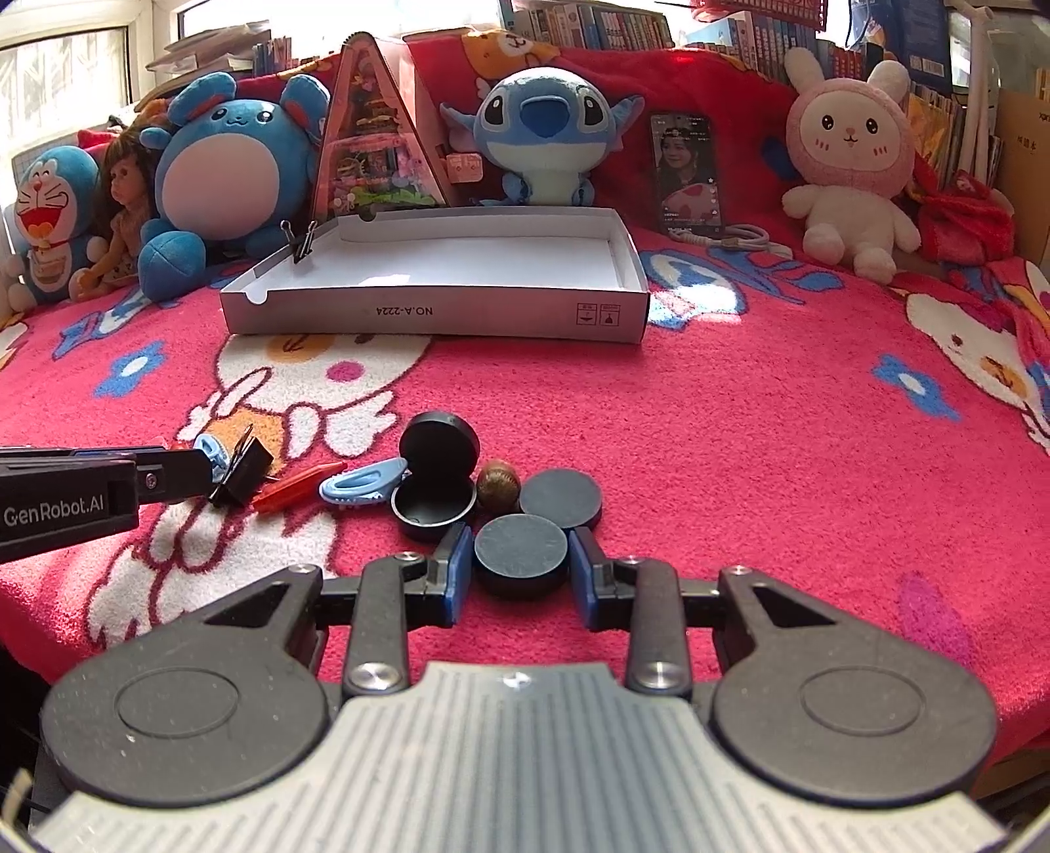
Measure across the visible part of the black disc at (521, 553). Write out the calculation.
True span ≈ 2.8 cm
Edges: (521, 514), (521, 600)
Apparent span = 600 - 514 = 86 px
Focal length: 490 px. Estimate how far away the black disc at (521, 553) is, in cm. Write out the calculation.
Depth = focal length × true span / apparent span = 490 × 2.8 / 86 = 16.0 cm
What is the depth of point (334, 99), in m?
0.415
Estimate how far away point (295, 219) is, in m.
0.508
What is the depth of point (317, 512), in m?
0.192
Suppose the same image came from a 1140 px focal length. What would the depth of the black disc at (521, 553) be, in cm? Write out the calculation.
Depth = focal length × true span / apparent span = 1140 × 2.8 / 86 = 37.1 cm
